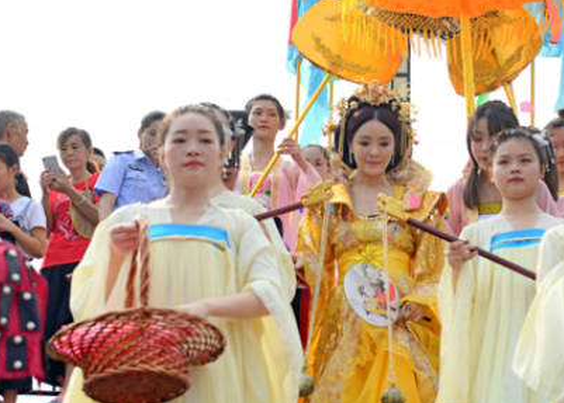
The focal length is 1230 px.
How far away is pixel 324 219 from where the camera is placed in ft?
20.4

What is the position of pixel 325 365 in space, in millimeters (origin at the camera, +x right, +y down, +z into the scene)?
(216, 814, 6051)

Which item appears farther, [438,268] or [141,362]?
[438,268]

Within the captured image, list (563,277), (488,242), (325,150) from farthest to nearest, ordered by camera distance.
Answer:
(325,150) > (488,242) > (563,277)

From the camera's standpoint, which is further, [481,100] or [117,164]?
[481,100]

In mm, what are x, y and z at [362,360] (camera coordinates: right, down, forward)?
(390, 774, 5949)

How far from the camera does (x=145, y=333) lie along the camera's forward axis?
157 inches

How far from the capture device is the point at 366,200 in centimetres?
639

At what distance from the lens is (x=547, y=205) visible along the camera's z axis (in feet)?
20.3

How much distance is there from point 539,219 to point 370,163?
3.23 ft

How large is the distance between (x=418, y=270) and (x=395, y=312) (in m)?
0.28

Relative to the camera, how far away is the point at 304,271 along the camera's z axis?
20.6ft

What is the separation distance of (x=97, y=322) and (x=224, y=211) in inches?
44.7

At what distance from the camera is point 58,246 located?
7610mm

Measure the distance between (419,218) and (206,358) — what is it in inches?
91.9

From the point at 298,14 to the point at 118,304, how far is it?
17.7 feet

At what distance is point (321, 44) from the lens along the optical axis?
8958 mm

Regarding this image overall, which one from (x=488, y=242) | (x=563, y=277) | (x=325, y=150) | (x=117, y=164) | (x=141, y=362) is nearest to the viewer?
(x=141, y=362)

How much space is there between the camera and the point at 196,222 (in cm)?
493

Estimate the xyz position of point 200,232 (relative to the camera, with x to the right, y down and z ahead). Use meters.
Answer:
(-0.32, 0.12, 4.85)

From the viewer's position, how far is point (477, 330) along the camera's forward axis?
18.6 ft

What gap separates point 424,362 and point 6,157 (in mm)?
2972

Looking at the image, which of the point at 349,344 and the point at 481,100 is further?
the point at 481,100
